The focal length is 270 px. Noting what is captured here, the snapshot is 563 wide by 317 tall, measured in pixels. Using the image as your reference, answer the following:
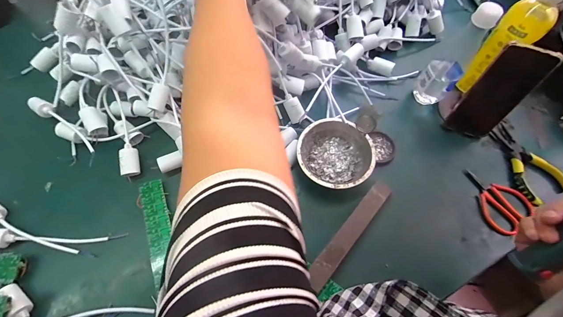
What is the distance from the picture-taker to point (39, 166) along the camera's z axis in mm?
470

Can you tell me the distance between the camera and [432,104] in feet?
1.693

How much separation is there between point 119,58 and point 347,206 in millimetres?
482

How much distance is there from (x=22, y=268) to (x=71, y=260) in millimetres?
61

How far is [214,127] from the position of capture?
219 millimetres

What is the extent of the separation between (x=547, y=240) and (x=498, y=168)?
0.742 ft

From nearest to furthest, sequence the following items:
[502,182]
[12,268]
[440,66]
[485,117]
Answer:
[12,268], [502,182], [440,66], [485,117]

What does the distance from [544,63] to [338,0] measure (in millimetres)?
356

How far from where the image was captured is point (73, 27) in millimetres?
471

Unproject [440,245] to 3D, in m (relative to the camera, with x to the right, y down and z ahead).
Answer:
(0.254, 0.139, 0.435)

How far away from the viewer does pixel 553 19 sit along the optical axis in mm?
359

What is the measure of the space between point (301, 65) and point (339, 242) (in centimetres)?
31.5

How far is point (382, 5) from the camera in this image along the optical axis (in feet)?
1.844

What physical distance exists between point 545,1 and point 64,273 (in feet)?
2.530

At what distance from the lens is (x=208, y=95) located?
0.223m

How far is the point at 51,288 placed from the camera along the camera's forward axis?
407mm

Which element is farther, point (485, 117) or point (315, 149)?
point (485, 117)

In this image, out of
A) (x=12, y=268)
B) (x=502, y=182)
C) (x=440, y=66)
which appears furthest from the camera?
(x=440, y=66)

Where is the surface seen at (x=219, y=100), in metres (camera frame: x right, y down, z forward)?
(-0.050, -0.048, 0.224)

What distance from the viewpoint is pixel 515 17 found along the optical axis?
377 millimetres

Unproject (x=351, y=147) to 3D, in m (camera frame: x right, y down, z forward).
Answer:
(0.125, -0.019, 0.483)

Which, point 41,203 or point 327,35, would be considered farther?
point 327,35
